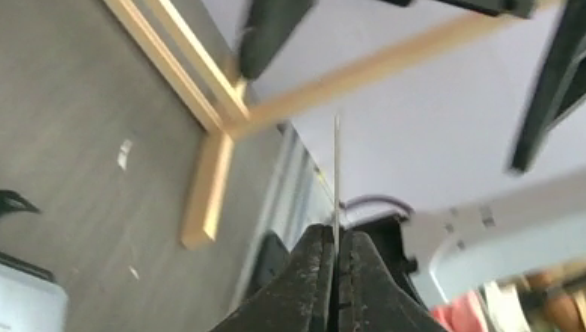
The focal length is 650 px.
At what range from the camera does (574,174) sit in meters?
0.466

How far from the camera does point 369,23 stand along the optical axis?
743 millimetres

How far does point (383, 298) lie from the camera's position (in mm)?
97

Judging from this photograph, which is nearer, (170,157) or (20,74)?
(20,74)

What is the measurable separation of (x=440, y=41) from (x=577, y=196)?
0.542 ft

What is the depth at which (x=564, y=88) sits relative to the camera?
18.7 cm

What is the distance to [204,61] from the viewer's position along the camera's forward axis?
0.553m

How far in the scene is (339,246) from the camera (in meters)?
0.130

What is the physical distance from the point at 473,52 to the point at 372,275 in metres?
0.689

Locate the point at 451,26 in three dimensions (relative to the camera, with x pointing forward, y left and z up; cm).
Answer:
(52.2, -13.0, 11.4)

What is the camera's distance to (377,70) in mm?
544

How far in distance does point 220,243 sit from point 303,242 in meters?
0.430

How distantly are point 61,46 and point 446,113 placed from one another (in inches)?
19.03

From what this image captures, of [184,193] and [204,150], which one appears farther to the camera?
[204,150]

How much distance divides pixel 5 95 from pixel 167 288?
0.168m

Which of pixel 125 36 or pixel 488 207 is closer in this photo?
pixel 488 207

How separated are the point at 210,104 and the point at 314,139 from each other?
10.31 inches

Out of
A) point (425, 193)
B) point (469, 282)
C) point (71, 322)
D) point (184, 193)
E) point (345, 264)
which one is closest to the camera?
point (345, 264)

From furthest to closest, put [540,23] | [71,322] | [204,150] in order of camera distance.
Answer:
1. [540,23]
2. [204,150]
3. [71,322]

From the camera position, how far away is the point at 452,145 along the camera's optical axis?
816mm

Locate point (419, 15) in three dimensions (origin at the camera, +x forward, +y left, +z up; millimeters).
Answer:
(733, -146, 171)

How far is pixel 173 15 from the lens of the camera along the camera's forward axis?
0.532 meters

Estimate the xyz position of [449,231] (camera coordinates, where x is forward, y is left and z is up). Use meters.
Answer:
(0.485, -0.119, -0.049)
